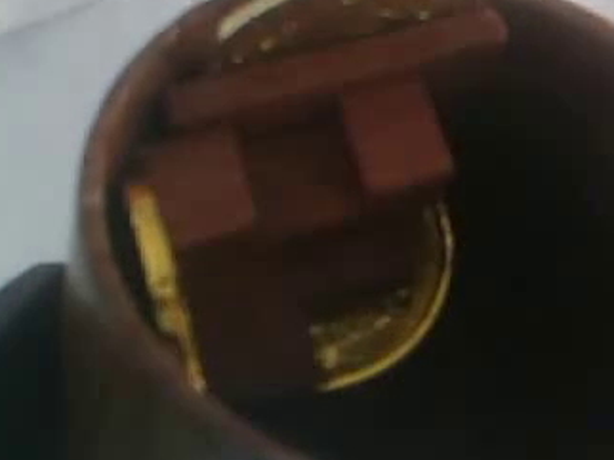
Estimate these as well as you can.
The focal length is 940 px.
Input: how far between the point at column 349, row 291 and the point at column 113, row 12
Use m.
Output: 0.429m
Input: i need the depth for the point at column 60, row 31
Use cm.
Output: 49.6cm
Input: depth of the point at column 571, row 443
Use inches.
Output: 5.0in
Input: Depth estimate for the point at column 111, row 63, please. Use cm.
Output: 49.7cm
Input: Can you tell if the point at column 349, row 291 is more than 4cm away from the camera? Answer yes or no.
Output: Yes
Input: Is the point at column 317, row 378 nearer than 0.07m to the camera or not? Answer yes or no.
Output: No
